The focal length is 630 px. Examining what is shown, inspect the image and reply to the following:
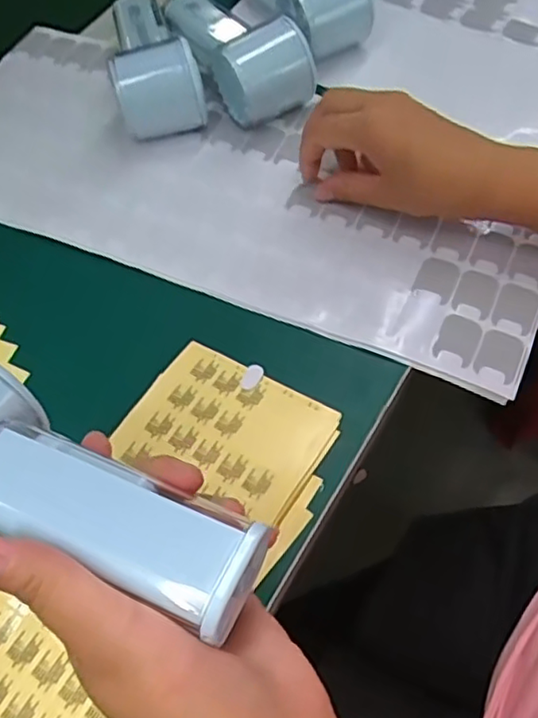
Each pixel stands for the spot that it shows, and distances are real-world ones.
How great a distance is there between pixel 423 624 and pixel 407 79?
0.49m

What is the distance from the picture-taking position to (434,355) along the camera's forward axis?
374 millimetres

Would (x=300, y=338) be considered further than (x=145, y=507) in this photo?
Yes

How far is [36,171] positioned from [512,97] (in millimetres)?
407

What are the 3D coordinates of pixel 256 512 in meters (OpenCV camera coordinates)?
(-0.007, 0.082, 0.330)

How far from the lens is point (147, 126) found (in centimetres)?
46.6

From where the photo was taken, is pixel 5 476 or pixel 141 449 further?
pixel 141 449

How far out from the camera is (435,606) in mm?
475

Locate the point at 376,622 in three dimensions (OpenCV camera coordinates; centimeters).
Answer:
(8.7, 21.4, 49.1)

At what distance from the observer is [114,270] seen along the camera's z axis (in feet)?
1.42

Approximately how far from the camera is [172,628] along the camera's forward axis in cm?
18.5

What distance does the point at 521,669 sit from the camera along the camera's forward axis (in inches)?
13.55

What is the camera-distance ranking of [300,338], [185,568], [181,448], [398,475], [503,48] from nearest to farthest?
1. [185,568]
2. [181,448]
3. [300,338]
4. [503,48]
5. [398,475]

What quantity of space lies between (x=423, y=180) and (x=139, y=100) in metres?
0.20

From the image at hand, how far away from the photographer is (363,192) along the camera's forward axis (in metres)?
0.41

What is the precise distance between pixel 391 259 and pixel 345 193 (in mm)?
54

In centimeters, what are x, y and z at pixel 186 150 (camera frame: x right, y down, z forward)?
(-6.0, -15.3, 48.2)

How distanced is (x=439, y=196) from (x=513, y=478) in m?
0.81

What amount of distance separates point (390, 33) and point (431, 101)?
0.07 meters

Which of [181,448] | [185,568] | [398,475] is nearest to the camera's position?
[185,568]

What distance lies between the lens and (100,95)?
0.52m

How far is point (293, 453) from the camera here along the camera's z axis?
347 mm
